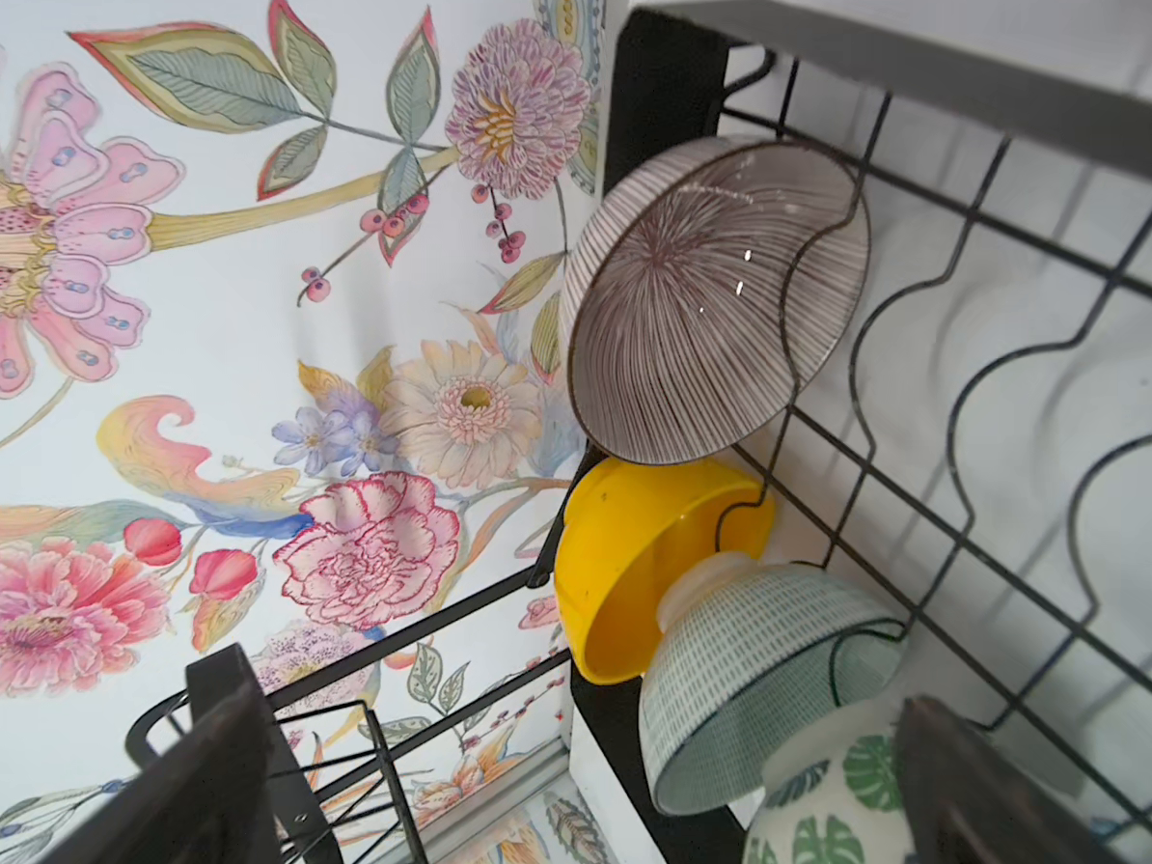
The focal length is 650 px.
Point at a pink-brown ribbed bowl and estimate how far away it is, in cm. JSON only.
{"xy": [713, 298], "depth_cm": 25.1}
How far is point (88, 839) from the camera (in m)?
0.068
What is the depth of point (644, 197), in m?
0.181
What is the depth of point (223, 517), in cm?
40.0
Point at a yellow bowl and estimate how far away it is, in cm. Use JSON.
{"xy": [633, 559], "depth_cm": 24.8}
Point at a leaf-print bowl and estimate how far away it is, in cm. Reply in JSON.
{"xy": [824, 851], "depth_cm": 18.5}
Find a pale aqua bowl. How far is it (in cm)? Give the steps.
Pixel: (754, 670)
Edge pixels: (641, 746), (849, 581)
Size in pixels = sqrt((849 - 641)^2 + (746 - 581)^2) = 265 px
Physical size ≈ 9.3 cm
Depth = focal length * physical size / size in pixels = 650 * 9.3 / 265 = 22.8 cm
